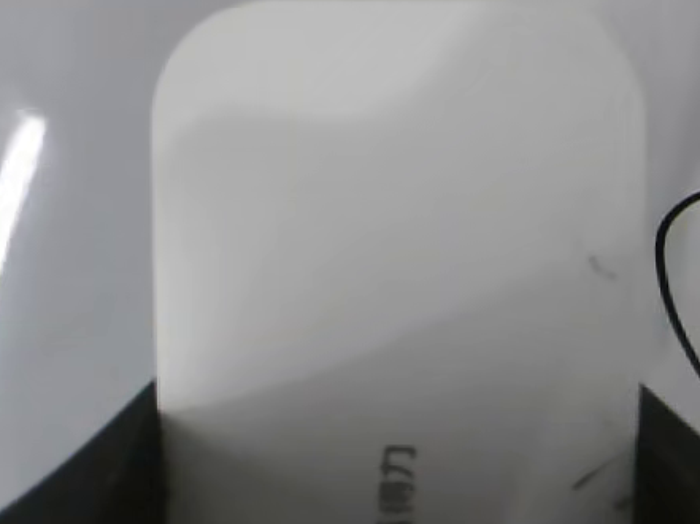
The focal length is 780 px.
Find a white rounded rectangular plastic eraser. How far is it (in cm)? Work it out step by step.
Pixel: (400, 184)
Opposite edges: (157, 335), (637, 335)
Apparent size = 637 − 157 = 480 px
Actual size ≈ 6.0 cm
Distance = focal length × actual size / apparent size = 780 × 6.0 / 480 = 9.8 cm
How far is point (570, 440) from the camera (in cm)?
9.7
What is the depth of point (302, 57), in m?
0.094
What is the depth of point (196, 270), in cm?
9.6
